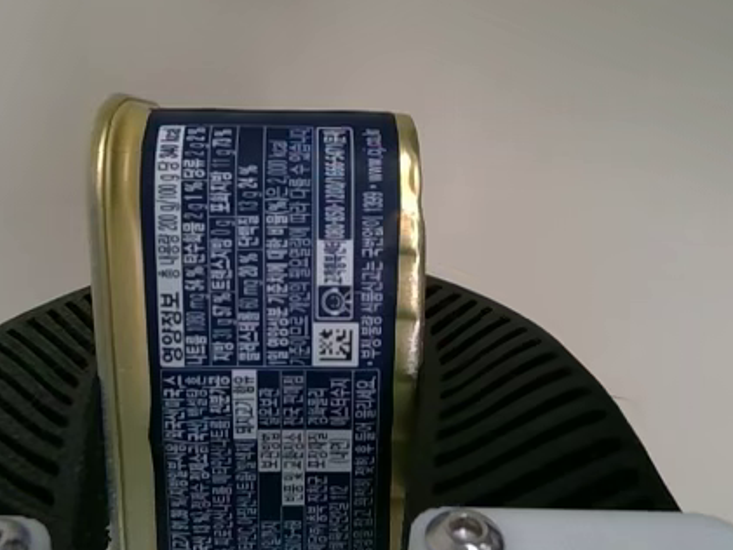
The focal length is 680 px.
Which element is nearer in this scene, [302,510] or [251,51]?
[302,510]

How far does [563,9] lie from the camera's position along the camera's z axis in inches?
9.69

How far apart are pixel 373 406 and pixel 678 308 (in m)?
0.166

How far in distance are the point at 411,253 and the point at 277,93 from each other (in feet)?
0.554

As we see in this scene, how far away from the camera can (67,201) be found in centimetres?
25.3

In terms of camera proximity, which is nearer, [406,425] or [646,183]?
[406,425]

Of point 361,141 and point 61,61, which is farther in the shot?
point 61,61

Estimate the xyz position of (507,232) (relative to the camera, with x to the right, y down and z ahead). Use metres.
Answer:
(0.048, -0.015, 0.240)

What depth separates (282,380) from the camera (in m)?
0.100

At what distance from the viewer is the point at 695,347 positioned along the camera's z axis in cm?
23.2

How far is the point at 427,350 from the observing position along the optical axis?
0.108 m

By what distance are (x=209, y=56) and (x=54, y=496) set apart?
209 mm

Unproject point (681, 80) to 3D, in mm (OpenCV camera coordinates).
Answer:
(108, -66, 241)

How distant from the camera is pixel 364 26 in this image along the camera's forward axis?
251 mm

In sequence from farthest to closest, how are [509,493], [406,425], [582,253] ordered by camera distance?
[582,253], [406,425], [509,493]

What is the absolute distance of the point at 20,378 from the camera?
96 mm

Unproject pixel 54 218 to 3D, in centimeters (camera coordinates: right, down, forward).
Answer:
(-12.0, -2.2, 25.3)

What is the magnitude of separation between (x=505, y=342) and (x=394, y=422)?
23 mm

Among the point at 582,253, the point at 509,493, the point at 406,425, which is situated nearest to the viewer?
the point at 509,493

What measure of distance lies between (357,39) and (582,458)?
0.650 ft

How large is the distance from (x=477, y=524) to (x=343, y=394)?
0.122 feet

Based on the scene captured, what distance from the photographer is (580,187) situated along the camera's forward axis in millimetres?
239

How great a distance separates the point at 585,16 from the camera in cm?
24.5
